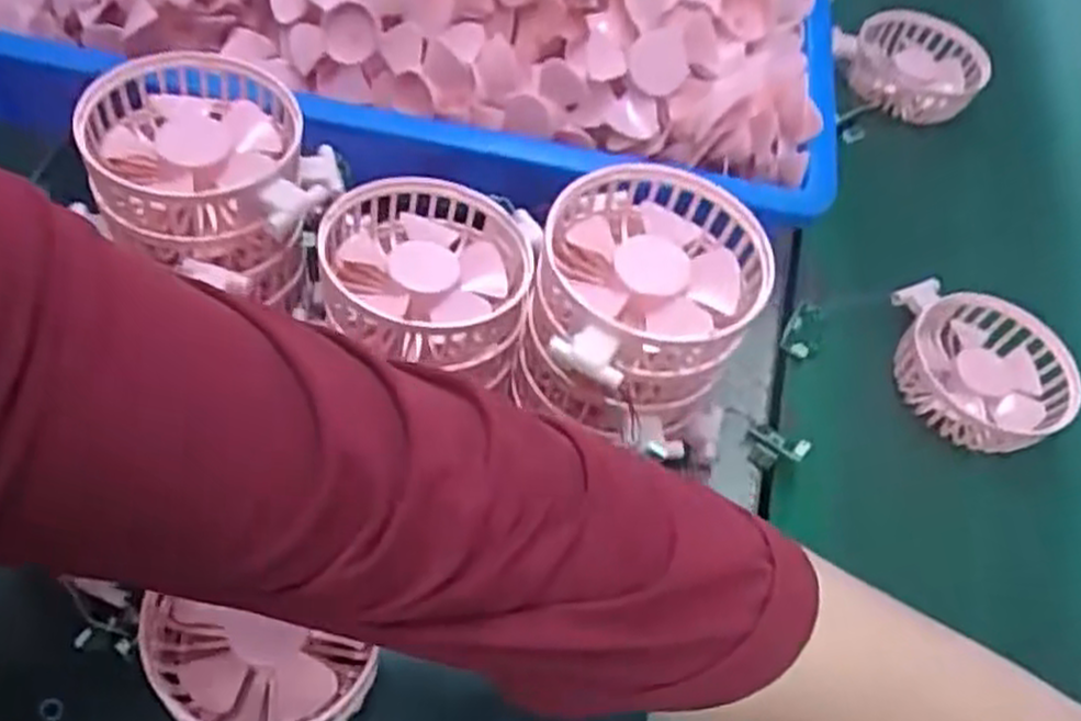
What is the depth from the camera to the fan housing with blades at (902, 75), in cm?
62.7
